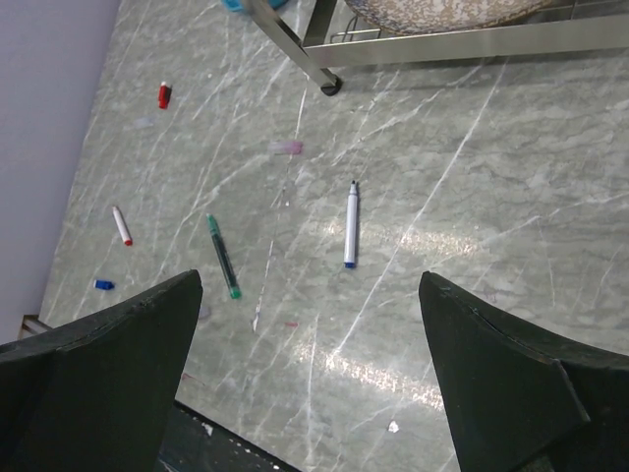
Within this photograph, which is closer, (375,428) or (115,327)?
(115,327)

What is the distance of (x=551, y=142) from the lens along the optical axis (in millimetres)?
301

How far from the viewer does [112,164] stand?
0.647m

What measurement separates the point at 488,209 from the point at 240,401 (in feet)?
1.044

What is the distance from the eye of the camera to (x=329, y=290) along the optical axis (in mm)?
382

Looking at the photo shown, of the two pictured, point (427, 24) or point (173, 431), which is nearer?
point (427, 24)

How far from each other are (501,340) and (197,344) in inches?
17.40

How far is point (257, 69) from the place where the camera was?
0.498 m

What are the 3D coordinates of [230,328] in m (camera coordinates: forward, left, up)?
(0.442, 0.105, -0.108)

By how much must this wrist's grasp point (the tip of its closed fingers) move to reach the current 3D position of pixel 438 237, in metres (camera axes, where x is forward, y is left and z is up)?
(0.185, -0.107, 0.016)

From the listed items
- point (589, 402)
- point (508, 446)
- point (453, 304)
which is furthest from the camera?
point (453, 304)

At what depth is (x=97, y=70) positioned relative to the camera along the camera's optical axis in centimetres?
75.3

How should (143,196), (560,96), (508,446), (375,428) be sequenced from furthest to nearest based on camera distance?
(143,196), (375,428), (560,96), (508,446)

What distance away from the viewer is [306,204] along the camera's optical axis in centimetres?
41.6

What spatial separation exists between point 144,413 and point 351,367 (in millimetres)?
272

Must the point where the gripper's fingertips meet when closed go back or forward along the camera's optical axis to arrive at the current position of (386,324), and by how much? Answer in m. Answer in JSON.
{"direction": "forward", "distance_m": 0.196}

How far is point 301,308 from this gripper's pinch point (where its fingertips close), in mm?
254

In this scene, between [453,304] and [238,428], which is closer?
[453,304]

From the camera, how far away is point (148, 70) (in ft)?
2.100

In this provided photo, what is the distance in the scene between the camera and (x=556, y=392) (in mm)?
62

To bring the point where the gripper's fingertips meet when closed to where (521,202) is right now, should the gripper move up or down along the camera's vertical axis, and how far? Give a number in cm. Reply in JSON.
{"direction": "up", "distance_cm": 4.4}

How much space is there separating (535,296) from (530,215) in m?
0.062

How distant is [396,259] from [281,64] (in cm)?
28.8

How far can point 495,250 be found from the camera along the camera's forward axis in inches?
12.16

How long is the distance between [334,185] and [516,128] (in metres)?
0.174

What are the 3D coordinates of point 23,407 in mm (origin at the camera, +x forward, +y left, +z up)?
(63, 49, -29)

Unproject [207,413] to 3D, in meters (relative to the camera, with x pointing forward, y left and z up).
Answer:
(0.437, 0.130, -0.204)
